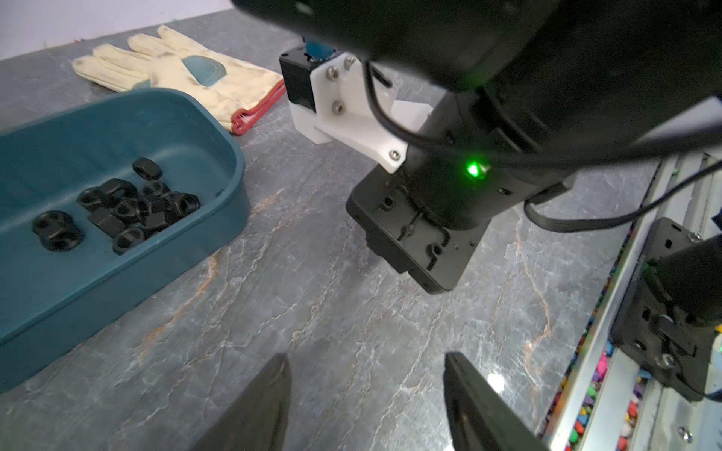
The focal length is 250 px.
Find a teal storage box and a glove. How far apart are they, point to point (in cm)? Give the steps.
Teal storage box: at (66, 293), depth ≈ 14.4 cm
Glove: at (237, 88), depth ≈ 34.5 cm
Difference across the image ≈ 20.9 cm
Depth difference = 34.5 − 14.4 = 20.1 cm
Total distance = √(difference across the image² + depth difference²) = √(20.9² + 20.1²) = 29.0 cm
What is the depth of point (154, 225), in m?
0.215
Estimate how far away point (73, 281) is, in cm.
20.7
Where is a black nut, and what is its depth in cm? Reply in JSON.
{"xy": [146, 168], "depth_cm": 25.0}
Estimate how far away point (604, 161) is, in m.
0.064
